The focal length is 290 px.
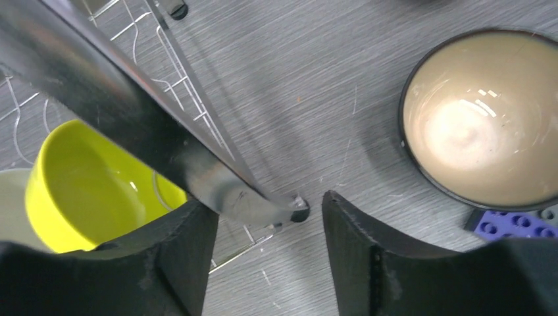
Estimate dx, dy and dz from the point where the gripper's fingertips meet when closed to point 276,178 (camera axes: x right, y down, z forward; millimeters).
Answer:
(4, -2, 124)

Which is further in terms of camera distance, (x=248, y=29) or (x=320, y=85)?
(x=248, y=29)

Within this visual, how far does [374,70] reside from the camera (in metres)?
0.27

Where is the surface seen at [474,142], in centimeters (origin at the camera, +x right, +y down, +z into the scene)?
(16.4, -1.6, 23.2)

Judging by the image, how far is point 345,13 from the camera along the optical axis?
0.28 meters

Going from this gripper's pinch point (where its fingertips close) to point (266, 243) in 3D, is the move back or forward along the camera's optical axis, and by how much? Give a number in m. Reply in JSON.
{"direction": "forward", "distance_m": 0.118}

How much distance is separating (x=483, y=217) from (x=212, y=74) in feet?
0.92

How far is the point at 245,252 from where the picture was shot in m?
0.27

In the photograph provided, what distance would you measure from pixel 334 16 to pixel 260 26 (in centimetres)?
7.7

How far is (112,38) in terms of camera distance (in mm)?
338

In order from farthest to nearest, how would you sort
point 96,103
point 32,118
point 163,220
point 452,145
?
point 32,118, point 452,145, point 163,220, point 96,103

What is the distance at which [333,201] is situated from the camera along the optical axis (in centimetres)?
12.0

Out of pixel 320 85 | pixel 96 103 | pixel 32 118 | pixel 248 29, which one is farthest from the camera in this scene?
pixel 32 118

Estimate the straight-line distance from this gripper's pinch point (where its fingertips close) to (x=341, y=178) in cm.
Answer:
12.9

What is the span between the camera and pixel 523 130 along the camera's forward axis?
203 mm

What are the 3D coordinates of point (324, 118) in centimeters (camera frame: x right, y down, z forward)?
(4.7, -4.1, 27.2)

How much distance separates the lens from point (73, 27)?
58 mm

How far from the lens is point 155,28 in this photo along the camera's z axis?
32.8 cm

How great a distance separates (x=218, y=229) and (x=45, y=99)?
0.911ft

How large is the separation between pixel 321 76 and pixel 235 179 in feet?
0.68

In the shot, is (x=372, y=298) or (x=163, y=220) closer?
(x=372, y=298)

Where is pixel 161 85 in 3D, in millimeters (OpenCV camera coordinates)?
(-127, -85, 316)

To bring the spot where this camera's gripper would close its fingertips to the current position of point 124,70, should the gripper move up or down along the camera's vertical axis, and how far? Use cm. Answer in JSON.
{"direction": "up", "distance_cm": 3.9}

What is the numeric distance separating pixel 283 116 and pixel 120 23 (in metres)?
0.24

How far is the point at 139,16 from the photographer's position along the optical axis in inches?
13.18

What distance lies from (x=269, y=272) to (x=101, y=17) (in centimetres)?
36.0

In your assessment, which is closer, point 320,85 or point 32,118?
point 320,85
